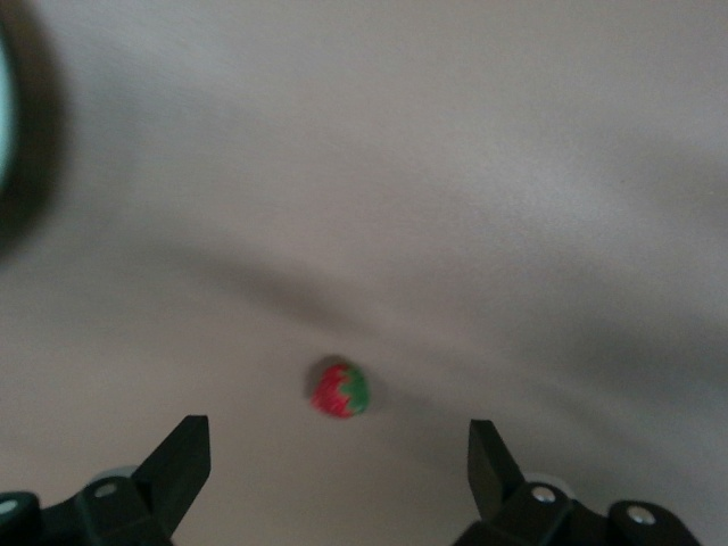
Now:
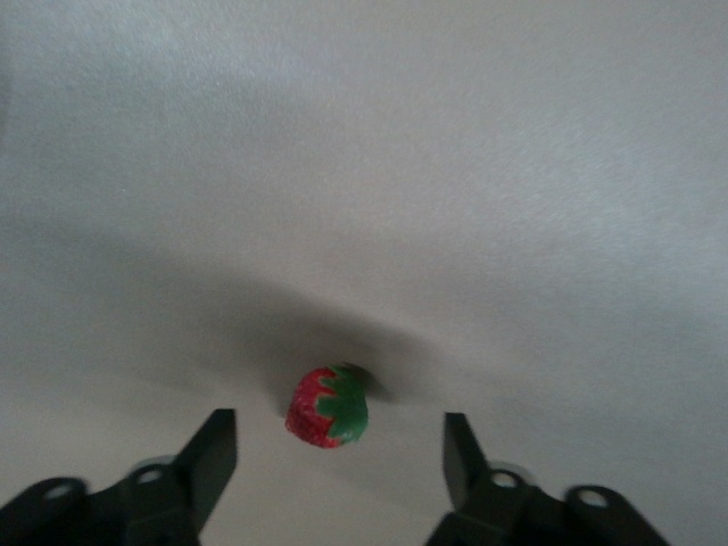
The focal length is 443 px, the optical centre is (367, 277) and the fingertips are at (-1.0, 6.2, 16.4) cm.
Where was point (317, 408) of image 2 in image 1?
[336, 395]
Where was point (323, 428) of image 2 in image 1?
[339, 405]
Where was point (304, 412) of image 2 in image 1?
[326, 397]
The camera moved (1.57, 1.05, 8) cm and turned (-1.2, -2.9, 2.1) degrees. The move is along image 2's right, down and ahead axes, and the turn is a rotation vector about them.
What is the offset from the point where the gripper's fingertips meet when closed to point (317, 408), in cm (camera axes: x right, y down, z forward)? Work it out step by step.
In image 1: (336, 395)
Lens distortion: small
With the camera's turn undone = (336, 395) rotated by (1.2, 2.9, -2.1) degrees = (363, 386)
Disparity in x = 363 − 317 = 46 px
Pixels from centre = 363 − 367 = -4 px
Depth = (focal length × move right − pixels from centre × move ahead) ÷ disparity = (443 × 1.57 − (-4) × 8) ÷ 46 = (695.51 − (-32)) ÷ 46 = 727.51 ÷ 46 = 15.8 cm
Right of the camera = (x − centre x) × depth ÷ focal length = (317 − 367) × 15.8 ÷ 443 = -1.8 cm
Down from the camera = (y − centre y) × depth ÷ focal length = (408 − 277) × 15.8 ÷ 443 = 4.7 cm
Offset = (right, down, depth) − fingertips = (-1.8, 4.7, 15.8) − (-1.0, 6.2, 16.4) = (-0.8, -1.5, -0.6) cm
Is that point where the fingertips would close? maybe
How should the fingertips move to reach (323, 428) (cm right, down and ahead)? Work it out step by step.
In image 1: (339, 405)
Lens distortion: small
With the camera's turn undone = (339, 405) rotated by (1.2, 2.9, -2.1) degrees = (366, 395)
Disparity in x = 366 − 323 = 43 px
Pixels from centre = 366 − 367 = -1 px
Depth = (focal length × move right − pixels from centre × move ahead) ÷ disparity = (443 × 1.57 − (-1) × 8) ÷ 43 = (695.51 − (-8)) ÷ 43 = 703.51 ÷ 43 = 16.4 cm
Right of the camera = (x − centre x) × depth ÷ focal length = (323 − 367) × 16.4 ÷ 443 = -1.6 cm
Down from the camera = (y − centre y) × depth ÷ focal length = (428 − 277) × 16.4 ÷ 443 = 5.6 cm
Offset = (right, down, depth) − fingertips = (-1.6, 5.6, 16.4) − (-1.0, 6.2, 16.4) = (-0.6, -0.6, 0.0) cm
Is that point where the fingertips would close? yes
